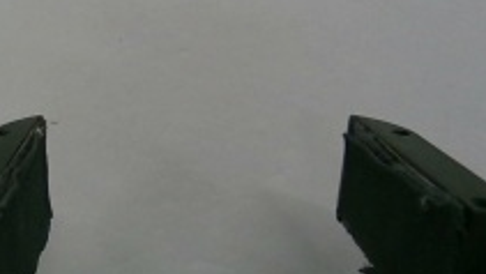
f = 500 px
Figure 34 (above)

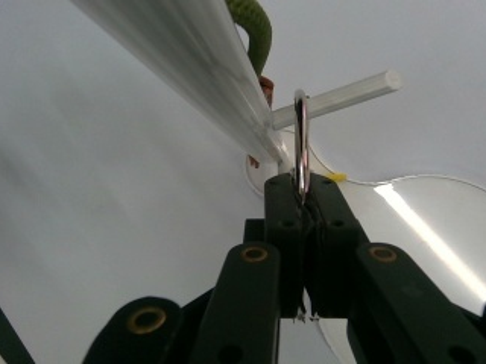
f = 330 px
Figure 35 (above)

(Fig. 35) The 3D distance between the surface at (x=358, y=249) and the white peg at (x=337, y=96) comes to 60 millimetres.
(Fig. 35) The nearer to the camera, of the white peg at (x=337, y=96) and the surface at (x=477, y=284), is the white peg at (x=337, y=96).
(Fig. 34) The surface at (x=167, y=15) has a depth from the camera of 152 millimetres.
